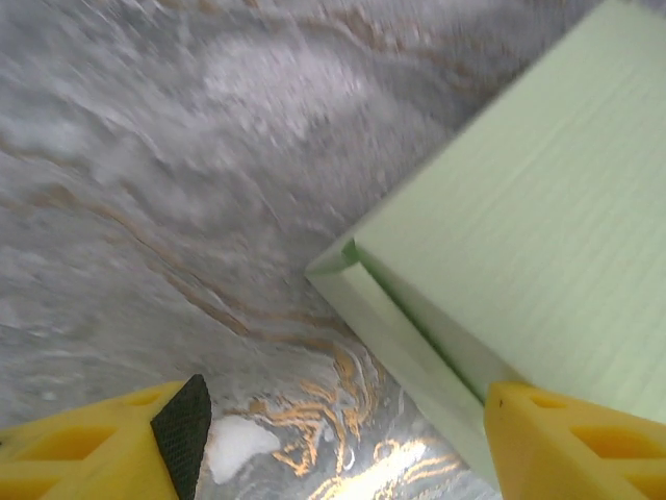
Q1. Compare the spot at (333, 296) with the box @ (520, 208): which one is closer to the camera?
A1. the box @ (520, 208)

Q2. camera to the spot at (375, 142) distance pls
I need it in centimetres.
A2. It's roughly 15.3 cm from the lens.

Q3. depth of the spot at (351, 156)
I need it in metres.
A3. I'd say 0.149 m.

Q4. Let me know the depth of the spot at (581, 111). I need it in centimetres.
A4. Its depth is about 11.7 cm.

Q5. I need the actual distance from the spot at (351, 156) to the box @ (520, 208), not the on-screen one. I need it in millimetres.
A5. It's about 65 mm.

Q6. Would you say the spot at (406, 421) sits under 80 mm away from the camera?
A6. no

